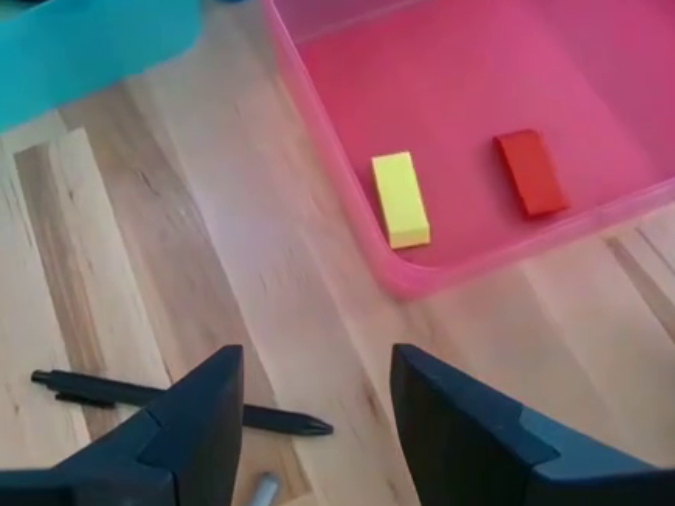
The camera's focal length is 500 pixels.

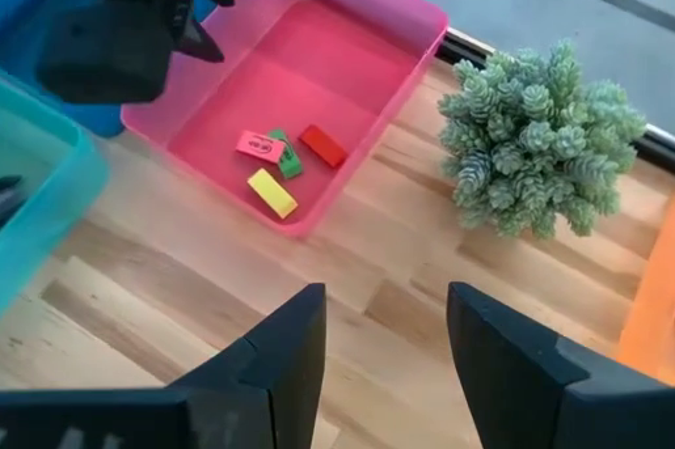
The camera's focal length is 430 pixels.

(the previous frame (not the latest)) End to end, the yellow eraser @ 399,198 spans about 51 millimetres.
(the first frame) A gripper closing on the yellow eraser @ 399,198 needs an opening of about 21 millimetres.
